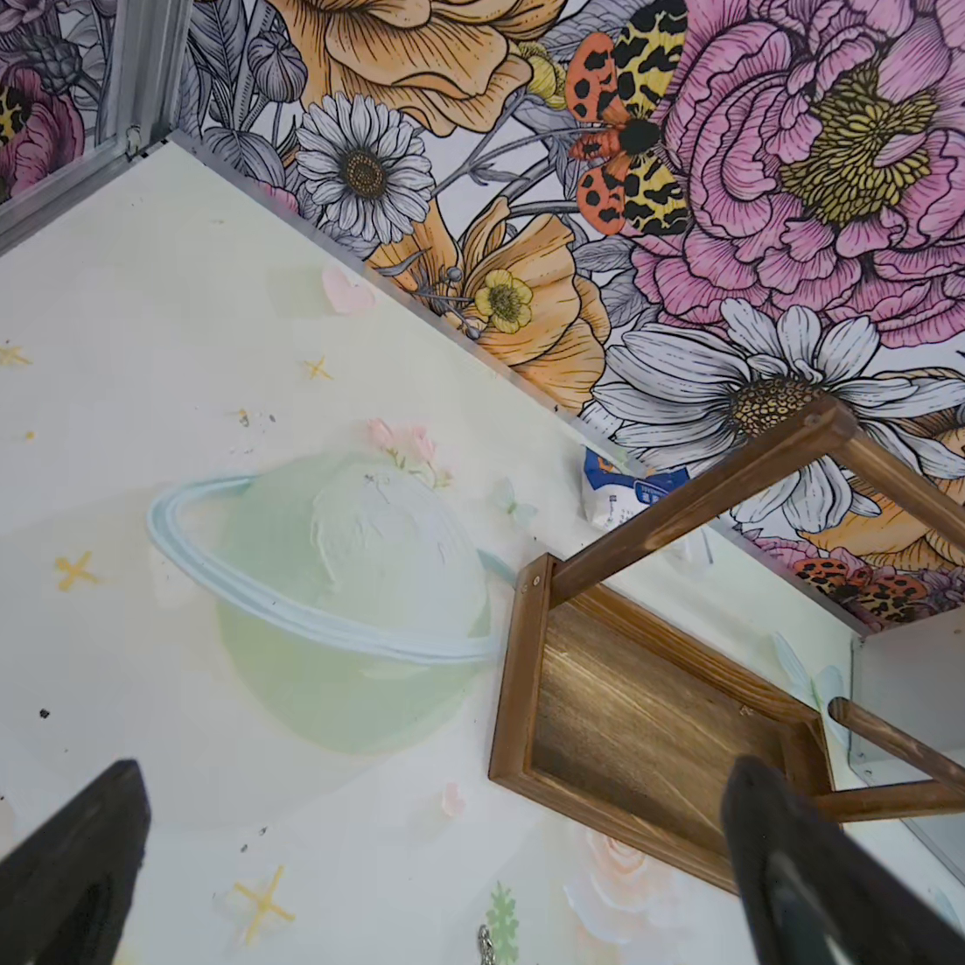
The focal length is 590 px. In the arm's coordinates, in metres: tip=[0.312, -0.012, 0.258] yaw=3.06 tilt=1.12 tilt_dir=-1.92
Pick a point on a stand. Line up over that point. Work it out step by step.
Stand: pixel (622, 709)
Where the gripper would land: (188, 851)
Offset right in the image: about 0.297 m
Offset up in the image: about 0.091 m
Image right, in the arm's axes = (cos(yaw), sin(yaw)) = (cos(3.06), sin(3.06)) = (-0.997, 0.082)
Image up, in the arm's axes = (-sin(yaw), cos(yaw)) = (-0.082, -0.997)
Move = offset right * image right + offset up * image up = 0.297 * (-0.997, 0.082) + 0.091 * (-0.082, -0.997) = (-0.304, -0.066) m
Goal = tip + move = (0.312, -0.012) + (-0.304, -0.066) = (0.008, -0.078) m
Distance to move = sqrt((-0.304)^2 + (-0.066)^2) = 0.311 m
Lined up to begin with (within 0.02 m)? 0.311 >= 0.02, so no
